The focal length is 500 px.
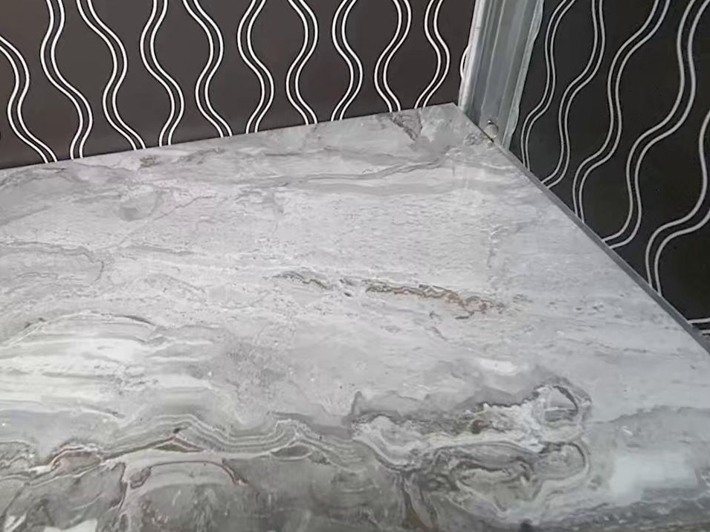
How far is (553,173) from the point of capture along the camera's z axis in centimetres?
45.8

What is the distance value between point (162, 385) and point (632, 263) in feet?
1.087

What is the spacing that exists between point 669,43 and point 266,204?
0.849ft

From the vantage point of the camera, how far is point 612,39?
1.240 feet

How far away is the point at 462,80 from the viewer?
1.600 feet

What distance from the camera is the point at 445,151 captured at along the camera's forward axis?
1.351 feet

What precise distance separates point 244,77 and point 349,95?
0.096 meters

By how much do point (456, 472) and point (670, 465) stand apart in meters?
0.084

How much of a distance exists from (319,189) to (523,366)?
0.183m

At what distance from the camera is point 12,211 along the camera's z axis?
1.100 ft

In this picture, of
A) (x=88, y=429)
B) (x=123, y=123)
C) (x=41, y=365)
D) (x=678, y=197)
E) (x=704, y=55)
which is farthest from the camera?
(x=123, y=123)

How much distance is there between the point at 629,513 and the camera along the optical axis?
0.673 feet

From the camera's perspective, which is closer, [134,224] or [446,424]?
[446,424]

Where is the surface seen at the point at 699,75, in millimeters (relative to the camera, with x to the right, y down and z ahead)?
(187, -99, 321)

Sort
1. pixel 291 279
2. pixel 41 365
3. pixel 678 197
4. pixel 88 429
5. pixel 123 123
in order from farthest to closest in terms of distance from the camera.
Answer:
pixel 123 123 > pixel 678 197 > pixel 291 279 > pixel 41 365 > pixel 88 429

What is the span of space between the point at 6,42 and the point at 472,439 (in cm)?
42.6

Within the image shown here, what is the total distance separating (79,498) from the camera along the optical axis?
187 millimetres

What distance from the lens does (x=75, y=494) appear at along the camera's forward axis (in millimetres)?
188

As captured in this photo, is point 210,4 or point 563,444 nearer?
point 563,444

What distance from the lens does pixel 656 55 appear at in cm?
34.5

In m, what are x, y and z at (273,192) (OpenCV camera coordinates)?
(-0.063, -0.051, 0.364)

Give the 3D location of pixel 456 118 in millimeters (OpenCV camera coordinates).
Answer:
(82, -117, 453)

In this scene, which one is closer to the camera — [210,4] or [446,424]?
[446,424]
